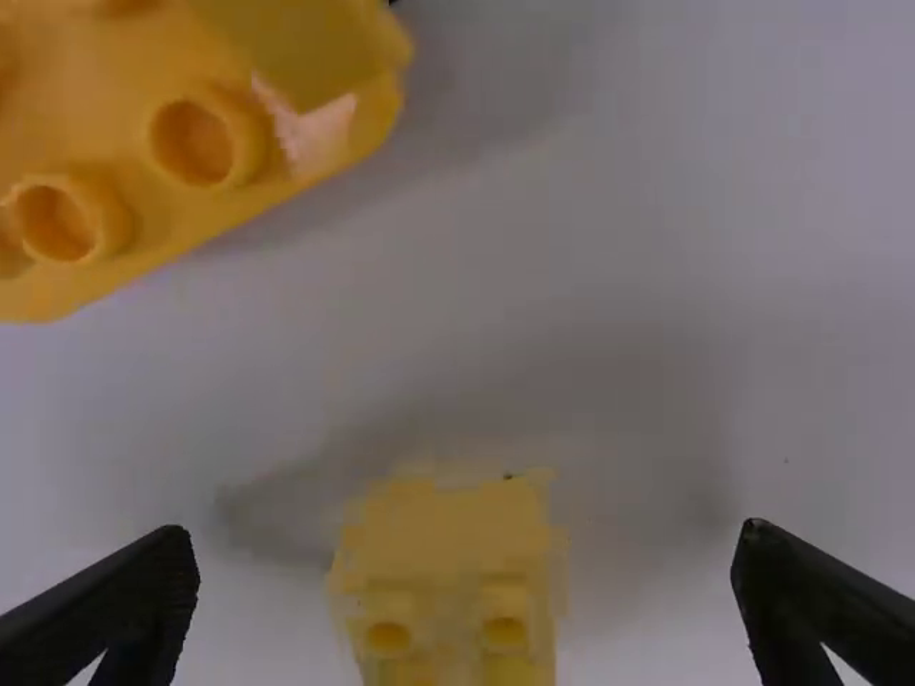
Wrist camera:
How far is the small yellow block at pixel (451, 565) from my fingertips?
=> roughly 0.7 inches
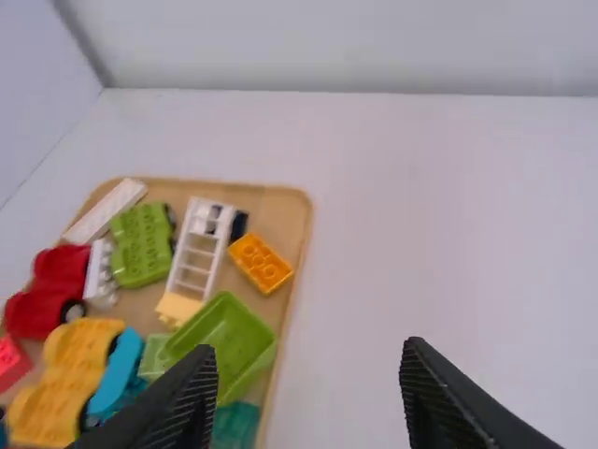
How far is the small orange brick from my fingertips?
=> roughly 9.7 inches
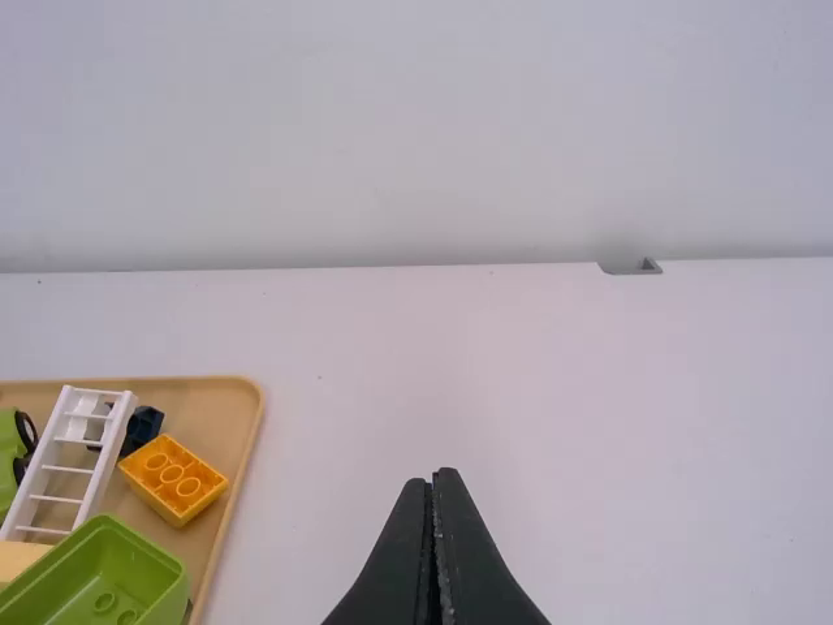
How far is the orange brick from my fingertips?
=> roughly 10.0 inches
